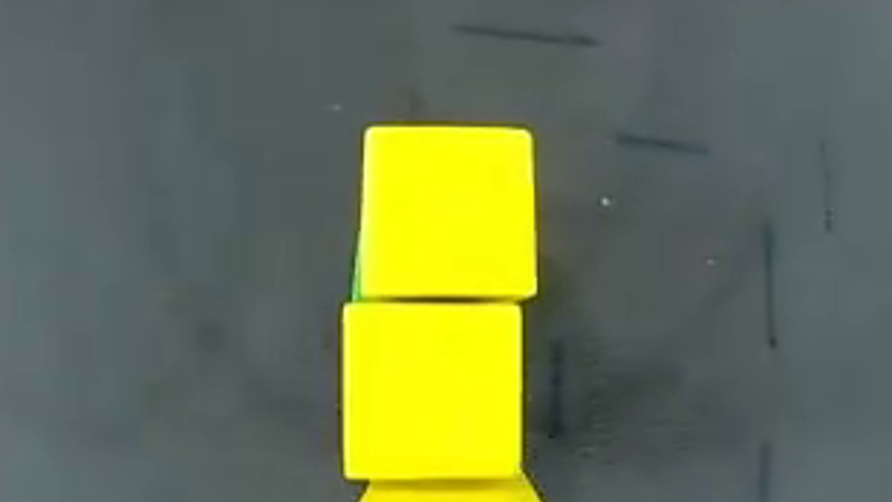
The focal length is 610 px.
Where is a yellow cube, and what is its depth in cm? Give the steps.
Pixel: (448, 191)
Opposite edges: (362, 213), (535, 213)
Apparent size = 535 - 362 = 173 px
Actual size ≈ 3.0 cm
Distance from the camera = focal length * actual size / apparent size = 610 * 3.0 / 173 = 10.6 cm
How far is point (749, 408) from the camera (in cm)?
20.1
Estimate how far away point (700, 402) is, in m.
0.199
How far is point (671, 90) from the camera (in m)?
0.206
